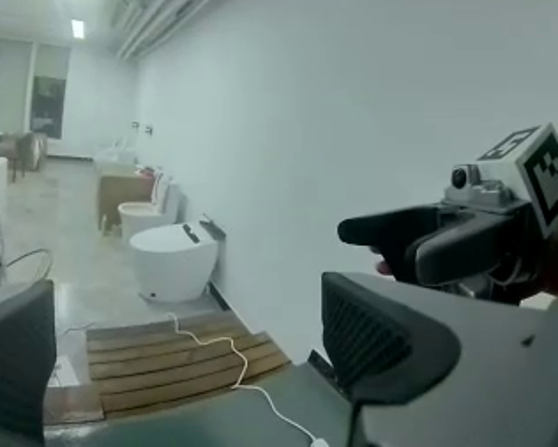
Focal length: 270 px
<question>the depth at the surface at column 166, row 184?</question>
<answer>2.35 metres</answer>
<question>the depth at the surface at column 306, row 78?</question>
<answer>1.30 metres</answer>
<question>the depth at the surface at column 373, row 22?</question>
<answer>0.98 metres</answer>
<question>the depth at the surface at column 311, row 204?</question>
<answer>1.38 metres</answer>
<question>the depth at the surface at column 198, row 57?</question>
<answer>2.17 metres</answer>
<question>the depth at the surface at column 189, row 204?</question>
<answer>2.42 metres</answer>
